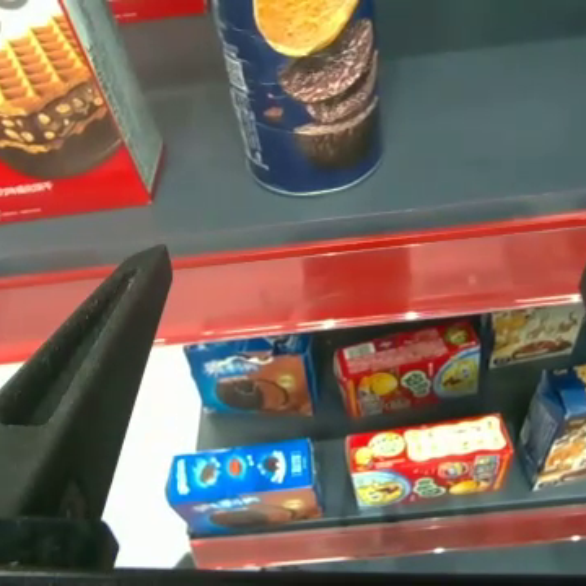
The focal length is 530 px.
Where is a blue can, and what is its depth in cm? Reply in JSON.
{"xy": [303, 72], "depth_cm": 19.2}
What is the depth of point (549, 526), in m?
0.510
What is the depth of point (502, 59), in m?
0.286
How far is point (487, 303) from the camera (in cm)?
22.7
